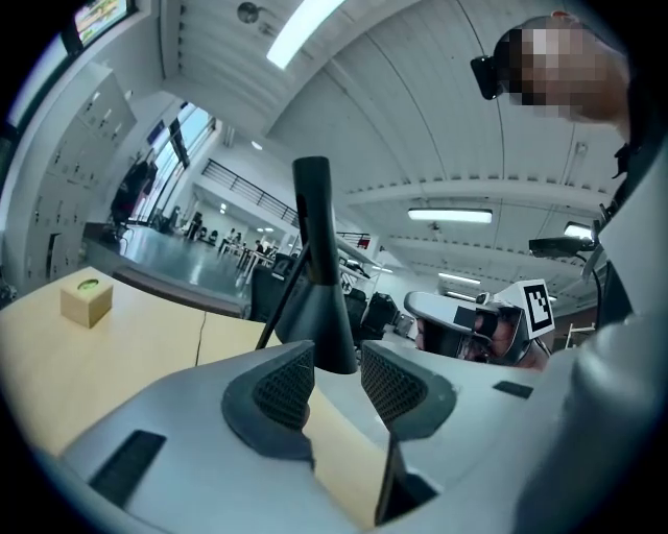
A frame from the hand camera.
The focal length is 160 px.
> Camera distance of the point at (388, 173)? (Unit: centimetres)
Approx. 204.7 centimetres
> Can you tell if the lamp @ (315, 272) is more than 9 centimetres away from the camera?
Yes
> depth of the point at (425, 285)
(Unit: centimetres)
Approx. 436.6 centimetres
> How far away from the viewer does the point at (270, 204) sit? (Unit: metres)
Approx. 4.469 metres
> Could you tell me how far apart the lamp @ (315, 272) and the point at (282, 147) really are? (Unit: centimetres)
Approx. 272.7 centimetres
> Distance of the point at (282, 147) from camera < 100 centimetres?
No
